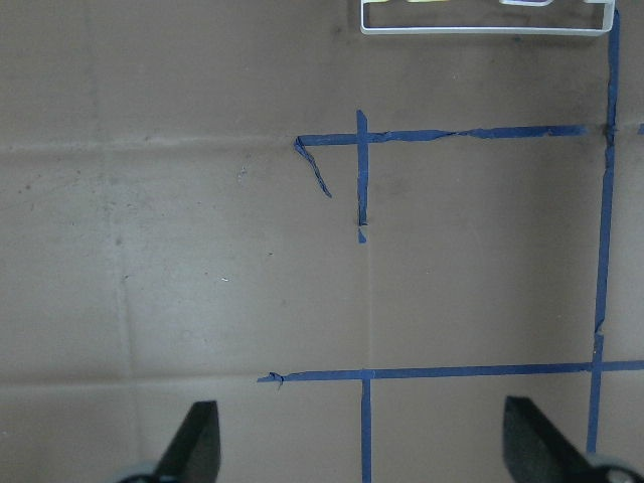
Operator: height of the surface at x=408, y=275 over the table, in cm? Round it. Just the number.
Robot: 0
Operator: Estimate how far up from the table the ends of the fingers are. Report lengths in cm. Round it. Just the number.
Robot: 31
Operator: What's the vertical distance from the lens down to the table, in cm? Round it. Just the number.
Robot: 46
